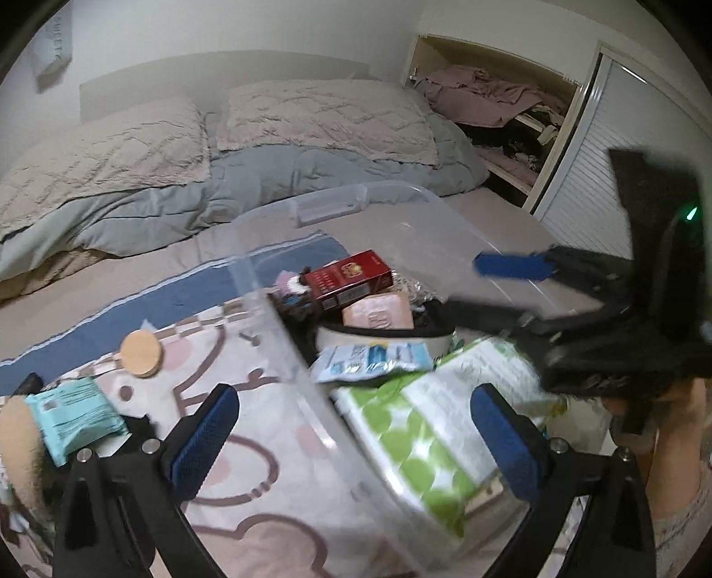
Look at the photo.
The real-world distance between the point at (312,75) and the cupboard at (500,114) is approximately 750mm.
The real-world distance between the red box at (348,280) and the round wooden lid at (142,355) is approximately 302mm.
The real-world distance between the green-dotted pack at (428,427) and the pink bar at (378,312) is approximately 155mm.
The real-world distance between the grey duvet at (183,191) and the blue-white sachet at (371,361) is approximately 540mm.
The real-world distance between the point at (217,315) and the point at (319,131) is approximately 557mm.
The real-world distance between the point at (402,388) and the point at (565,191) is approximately 1030mm.
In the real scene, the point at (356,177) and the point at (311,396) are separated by 680mm, point to point.
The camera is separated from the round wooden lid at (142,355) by 293mm.
